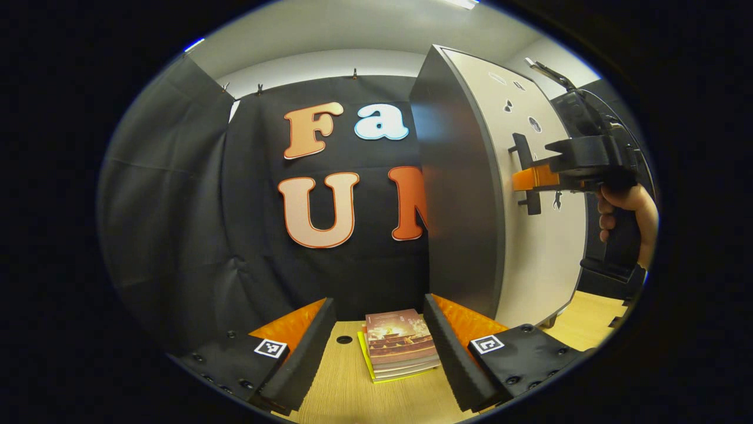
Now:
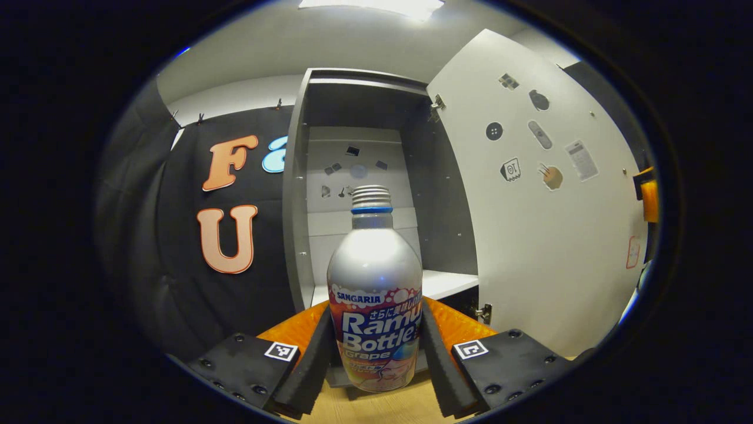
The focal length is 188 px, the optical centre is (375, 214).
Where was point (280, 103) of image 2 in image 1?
[356, 73]
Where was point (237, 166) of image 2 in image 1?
[325, 132]
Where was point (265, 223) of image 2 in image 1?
[367, 192]
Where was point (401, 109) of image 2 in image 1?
hidden
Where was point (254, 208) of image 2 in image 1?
[355, 176]
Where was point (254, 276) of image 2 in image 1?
[352, 249]
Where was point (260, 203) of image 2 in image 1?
[360, 170]
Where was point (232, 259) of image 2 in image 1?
[326, 232]
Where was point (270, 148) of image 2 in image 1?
[360, 115]
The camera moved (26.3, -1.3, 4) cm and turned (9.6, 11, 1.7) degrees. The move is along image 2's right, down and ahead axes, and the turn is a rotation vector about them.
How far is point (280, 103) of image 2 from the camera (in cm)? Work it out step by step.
Same point in image 1: (356, 73)
Lens distortion: too large to triangulate
Depth: about 81.3 cm
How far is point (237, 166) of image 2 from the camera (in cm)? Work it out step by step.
Same point in image 1: (325, 132)
Lens distortion: too large to triangulate
Depth: about 65.9 cm
